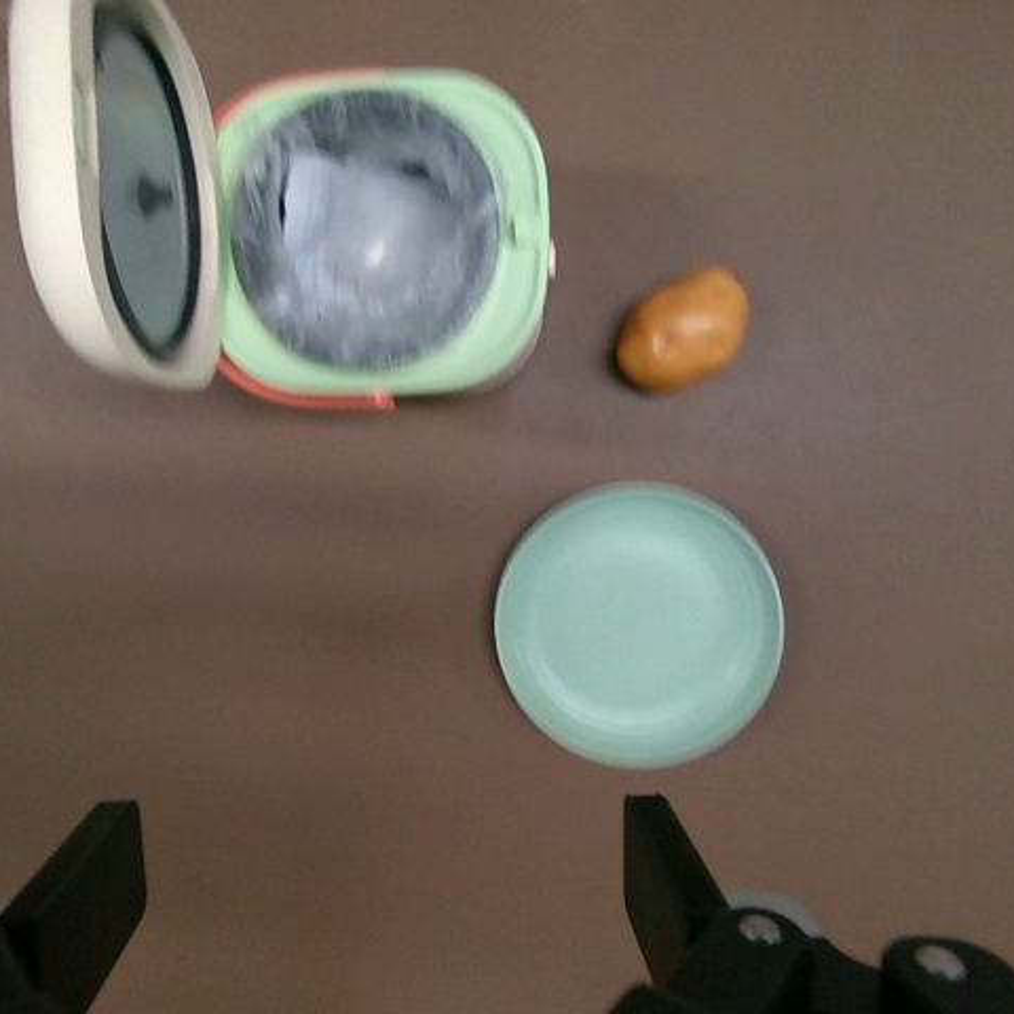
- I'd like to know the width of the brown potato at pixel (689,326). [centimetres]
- About 8.7 cm across.
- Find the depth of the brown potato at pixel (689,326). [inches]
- That's 20.2 in.
